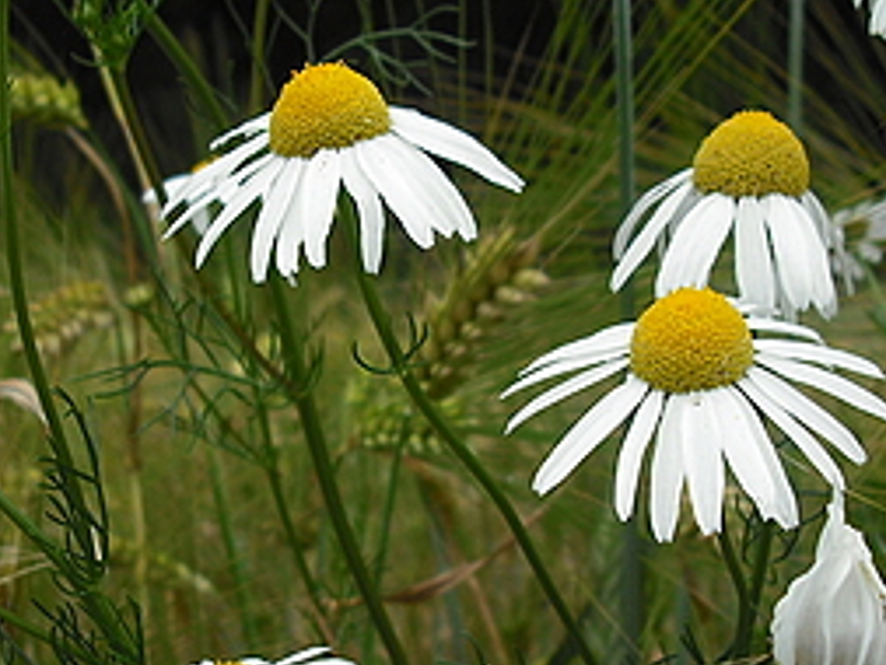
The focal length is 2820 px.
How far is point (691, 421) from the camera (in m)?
0.283
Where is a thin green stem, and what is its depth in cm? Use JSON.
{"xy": [362, 558], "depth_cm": 33.0}
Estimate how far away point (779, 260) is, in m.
0.306
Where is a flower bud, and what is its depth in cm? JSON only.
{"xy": [849, 628], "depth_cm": 28.0}
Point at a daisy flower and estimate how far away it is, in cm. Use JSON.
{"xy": [702, 407], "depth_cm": 28.4}
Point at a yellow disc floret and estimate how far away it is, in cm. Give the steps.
Location: (327, 110)
Edges: (271, 127), (379, 96)
Size in pixels = √((379 - 271)² + (127 - 96)²) = 112 px
Real size ≈ 1.2 cm
Depth = focal length · real size / size in pixels = 2820 · 1.2 / 112 = 30.2 cm
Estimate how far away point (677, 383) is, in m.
0.286
